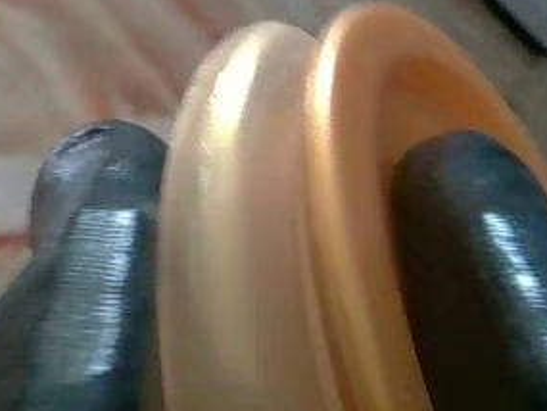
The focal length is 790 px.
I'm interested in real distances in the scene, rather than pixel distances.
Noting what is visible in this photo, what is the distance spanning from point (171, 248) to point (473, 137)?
0.136 feet

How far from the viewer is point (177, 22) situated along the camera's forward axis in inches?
9.62

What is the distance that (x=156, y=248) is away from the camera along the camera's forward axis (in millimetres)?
73

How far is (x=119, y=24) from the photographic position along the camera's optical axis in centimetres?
22.0

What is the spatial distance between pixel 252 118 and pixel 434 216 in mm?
22

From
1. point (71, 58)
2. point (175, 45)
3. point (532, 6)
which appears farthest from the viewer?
point (532, 6)

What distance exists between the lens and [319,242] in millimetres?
76

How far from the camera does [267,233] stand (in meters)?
0.076

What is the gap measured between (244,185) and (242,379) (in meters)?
0.020

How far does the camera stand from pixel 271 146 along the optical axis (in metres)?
0.085

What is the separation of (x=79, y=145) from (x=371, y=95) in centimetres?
3.8

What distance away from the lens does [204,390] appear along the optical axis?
6.9 centimetres

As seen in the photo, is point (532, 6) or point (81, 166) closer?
point (81, 166)

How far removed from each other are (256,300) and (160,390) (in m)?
0.012

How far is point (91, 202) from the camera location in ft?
0.255

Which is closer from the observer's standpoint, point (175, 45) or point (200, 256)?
point (200, 256)

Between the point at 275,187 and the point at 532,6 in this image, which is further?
the point at 532,6

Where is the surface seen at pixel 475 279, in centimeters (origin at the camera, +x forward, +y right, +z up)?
(7.3, 1.8, -0.7)

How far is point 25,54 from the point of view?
0.182m

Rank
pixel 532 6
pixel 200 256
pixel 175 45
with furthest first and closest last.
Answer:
pixel 532 6
pixel 175 45
pixel 200 256

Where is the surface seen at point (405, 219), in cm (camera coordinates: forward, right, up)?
(8.7, 1.5, -0.1)

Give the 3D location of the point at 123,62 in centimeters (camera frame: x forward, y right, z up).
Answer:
(20.9, -4.1, 3.9)

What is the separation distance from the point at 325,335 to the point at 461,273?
1.4 centimetres
